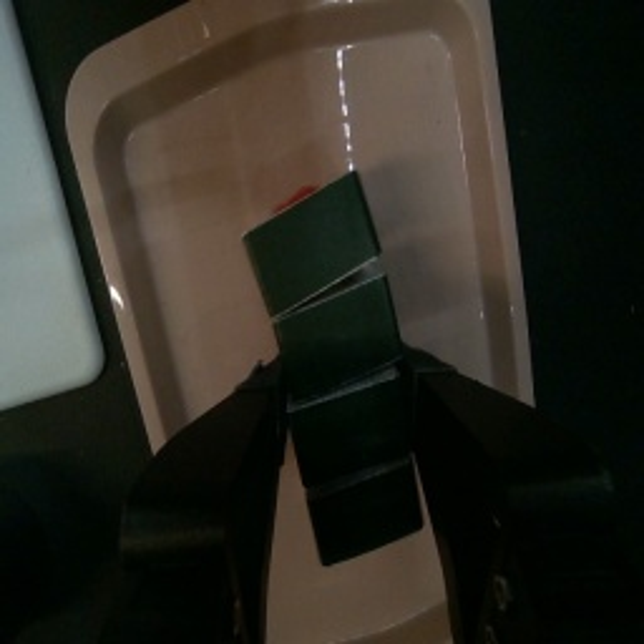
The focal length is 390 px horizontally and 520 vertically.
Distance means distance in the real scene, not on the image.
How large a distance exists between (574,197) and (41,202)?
213 mm

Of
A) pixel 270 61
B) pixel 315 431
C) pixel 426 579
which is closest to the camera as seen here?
pixel 315 431

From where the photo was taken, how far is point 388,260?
16.1cm

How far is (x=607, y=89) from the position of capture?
0.525 feet

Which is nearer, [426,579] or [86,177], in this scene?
[86,177]

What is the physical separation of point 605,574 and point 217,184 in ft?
0.461

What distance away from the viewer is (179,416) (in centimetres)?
15.7

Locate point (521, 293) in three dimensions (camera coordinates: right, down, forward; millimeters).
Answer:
(82, -9, 163)

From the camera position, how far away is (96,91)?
0.132 m

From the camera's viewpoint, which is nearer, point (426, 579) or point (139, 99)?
point (139, 99)

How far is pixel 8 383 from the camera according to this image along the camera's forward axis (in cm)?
15.1

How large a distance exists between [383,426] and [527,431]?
4.1cm

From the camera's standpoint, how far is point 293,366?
0.377 feet

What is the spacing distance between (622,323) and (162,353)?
0.201 metres

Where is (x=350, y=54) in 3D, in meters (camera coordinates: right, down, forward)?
(0.010, -0.075, 0.147)

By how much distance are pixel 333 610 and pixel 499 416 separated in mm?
132

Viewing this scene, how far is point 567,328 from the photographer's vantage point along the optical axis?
0.175 meters

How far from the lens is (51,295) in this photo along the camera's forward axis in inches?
5.87

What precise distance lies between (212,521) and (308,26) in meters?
0.128

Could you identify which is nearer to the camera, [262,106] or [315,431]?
[315,431]

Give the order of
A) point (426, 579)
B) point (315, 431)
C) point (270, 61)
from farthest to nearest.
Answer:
point (426, 579)
point (270, 61)
point (315, 431)

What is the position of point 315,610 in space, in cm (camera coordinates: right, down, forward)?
(-0.4, 10.0, 18.3)

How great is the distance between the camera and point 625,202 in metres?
0.169
